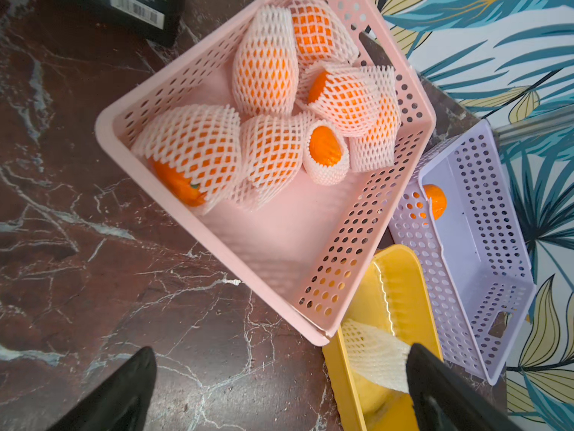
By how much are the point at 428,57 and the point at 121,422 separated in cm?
65.5

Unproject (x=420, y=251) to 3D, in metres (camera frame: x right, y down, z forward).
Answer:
(0.202, 0.051, 0.391)

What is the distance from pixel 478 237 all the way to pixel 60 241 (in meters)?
0.70

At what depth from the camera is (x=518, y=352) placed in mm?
635

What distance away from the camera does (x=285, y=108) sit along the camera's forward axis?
28.1 cm

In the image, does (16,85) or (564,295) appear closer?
(16,85)

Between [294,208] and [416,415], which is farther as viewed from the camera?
[294,208]

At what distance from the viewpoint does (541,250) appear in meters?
0.63

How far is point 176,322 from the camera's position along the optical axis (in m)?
0.25

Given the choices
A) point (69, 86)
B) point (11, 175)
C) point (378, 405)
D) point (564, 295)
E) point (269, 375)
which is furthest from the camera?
point (564, 295)

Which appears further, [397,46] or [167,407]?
[397,46]

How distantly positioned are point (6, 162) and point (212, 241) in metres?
0.18

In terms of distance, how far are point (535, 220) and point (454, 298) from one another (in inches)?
18.70

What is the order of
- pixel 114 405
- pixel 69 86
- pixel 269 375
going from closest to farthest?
pixel 114 405, pixel 69 86, pixel 269 375

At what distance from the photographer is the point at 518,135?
0.70 m

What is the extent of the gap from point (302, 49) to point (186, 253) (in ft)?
0.85

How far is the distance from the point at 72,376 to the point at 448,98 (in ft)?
2.42

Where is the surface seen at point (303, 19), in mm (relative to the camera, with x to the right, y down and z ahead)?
(19, -212, 290)

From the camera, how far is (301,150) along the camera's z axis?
10.54 inches

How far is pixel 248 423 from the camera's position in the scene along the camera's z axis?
0.28m

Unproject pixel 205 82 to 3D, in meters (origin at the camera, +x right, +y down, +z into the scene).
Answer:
(-0.090, -0.137, 0.274)

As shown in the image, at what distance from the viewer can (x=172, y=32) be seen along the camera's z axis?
240mm

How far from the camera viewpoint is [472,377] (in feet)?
1.72
